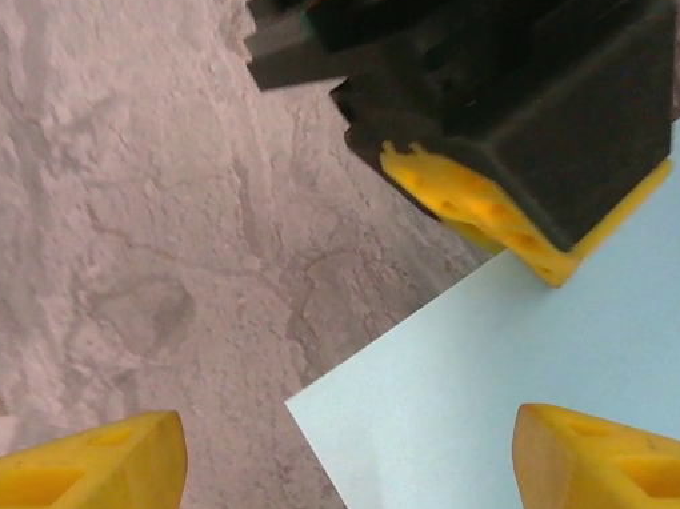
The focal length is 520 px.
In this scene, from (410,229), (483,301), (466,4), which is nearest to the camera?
(466,4)

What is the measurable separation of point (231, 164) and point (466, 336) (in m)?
0.127

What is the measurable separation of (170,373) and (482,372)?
0.105m

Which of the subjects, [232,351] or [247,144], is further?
[247,144]

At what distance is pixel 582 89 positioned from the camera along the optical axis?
94mm

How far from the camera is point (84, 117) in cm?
22.6

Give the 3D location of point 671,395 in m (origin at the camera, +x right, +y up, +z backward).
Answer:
(0.095, -0.040, -0.148)

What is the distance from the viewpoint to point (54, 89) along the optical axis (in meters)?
0.234

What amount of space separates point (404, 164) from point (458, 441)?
6.8cm

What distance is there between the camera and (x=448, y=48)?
0.086 metres

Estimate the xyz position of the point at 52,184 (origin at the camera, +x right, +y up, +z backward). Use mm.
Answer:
(-118, 29, -212)

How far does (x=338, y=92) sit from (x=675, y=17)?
7.0 centimetres

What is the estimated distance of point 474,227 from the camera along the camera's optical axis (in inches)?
5.24

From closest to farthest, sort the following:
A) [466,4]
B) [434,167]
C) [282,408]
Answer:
1. [466,4]
2. [434,167]
3. [282,408]

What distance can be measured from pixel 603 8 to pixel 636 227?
0.237 ft

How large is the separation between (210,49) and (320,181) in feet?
0.301

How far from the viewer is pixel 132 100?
0.754 feet

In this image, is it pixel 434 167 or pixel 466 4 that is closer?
pixel 466 4

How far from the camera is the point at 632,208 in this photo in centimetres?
11.1

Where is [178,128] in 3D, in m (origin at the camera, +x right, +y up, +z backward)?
(-0.070, 0.054, -0.223)

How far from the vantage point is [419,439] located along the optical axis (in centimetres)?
12.5

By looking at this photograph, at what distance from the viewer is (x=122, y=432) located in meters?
0.083

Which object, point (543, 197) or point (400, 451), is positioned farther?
point (400, 451)
